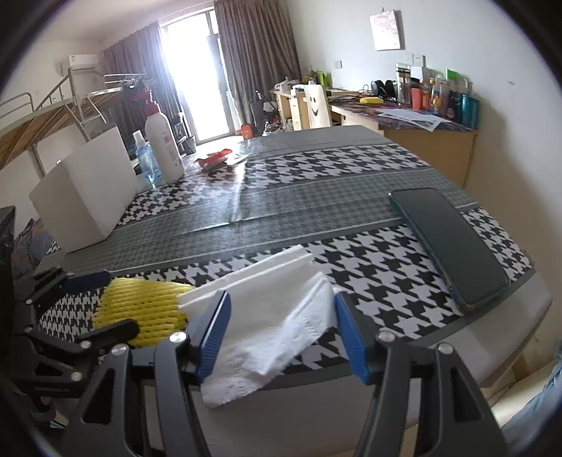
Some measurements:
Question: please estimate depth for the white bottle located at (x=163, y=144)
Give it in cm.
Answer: About 31.9 cm

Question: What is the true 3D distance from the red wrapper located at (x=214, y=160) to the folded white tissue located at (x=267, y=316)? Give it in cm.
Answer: About 32.2 cm

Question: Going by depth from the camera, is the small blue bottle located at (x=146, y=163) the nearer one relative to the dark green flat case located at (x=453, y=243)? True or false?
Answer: False

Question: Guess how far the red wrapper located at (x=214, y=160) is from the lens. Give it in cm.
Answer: About 36.4 cm

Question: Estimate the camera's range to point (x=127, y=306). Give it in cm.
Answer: About 13.9 cm

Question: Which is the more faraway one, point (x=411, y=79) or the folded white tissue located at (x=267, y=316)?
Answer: Point (x=411, y=79)

